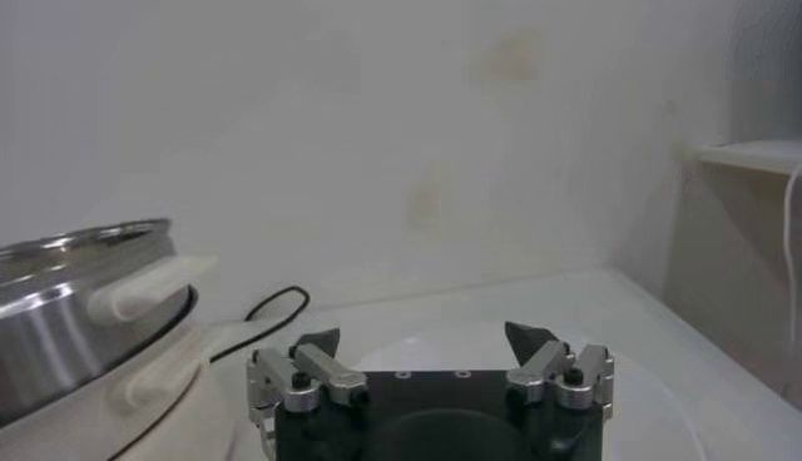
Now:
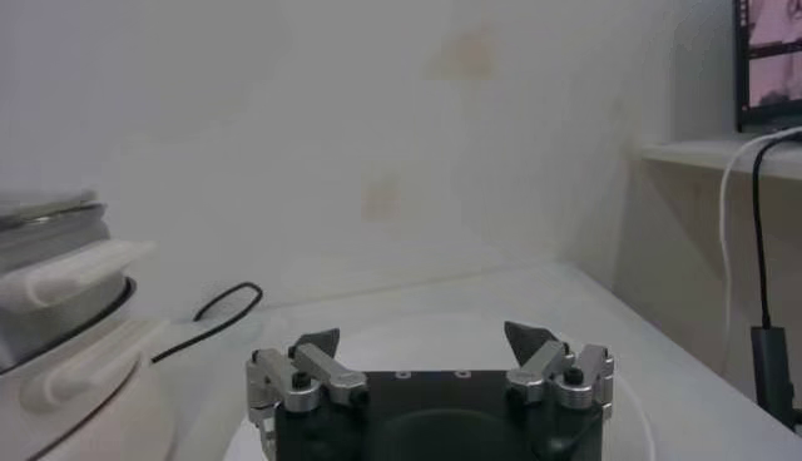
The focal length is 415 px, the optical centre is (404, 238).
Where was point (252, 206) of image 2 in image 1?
[299, 213]
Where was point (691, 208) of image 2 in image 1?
[750, 212]
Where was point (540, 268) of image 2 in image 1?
[585, 274]
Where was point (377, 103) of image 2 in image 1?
[419, 111]
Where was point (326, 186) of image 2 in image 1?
[369, 193]
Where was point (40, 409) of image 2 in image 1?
[123, 411]
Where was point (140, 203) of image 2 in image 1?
[196, 211]
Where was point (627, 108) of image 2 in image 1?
[679, 108]
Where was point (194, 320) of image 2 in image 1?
[245, 320]
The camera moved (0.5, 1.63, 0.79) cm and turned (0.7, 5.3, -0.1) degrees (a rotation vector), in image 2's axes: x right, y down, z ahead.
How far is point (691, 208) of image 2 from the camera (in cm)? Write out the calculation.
Same point in image 1: (750, 212)
Lens distortion: small
With the camera's turn undone = (750, 212) rotated by (-0.7, -5.3, 0.1) degrees = (689, 219)
Shift in y = 219 - 208 = 11 px
Pixels from centre = 219 - 238 = -19 px
Depth = (focal length * move down - pixels from centre * move ahead) / shift = (415 * 1.63 - (-19) * 0.79) / 11 = (676.45 - (-15.01)) / 11 = 691.46 / 11 = 62.9 cm
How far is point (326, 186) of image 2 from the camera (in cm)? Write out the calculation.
Same point in image 1: (369, 193)
Lens distortion: small
With the camera's turn undone = (369, 193) rotated by (-0.7, -5.3, 0.1) degrees = (330, 198)
Shift in y = 198 - 186 = 12 px
Pixels from centre = 198 - 238 = -40 px
Depth = (focal length * move down - pixels from centre * move ahead) / shift = (415 * 1.63 - (-40) * 0.79) / 12 = (676.45 - (-31.6)) / 12 = 708.05 / 12 = 59.0 cm
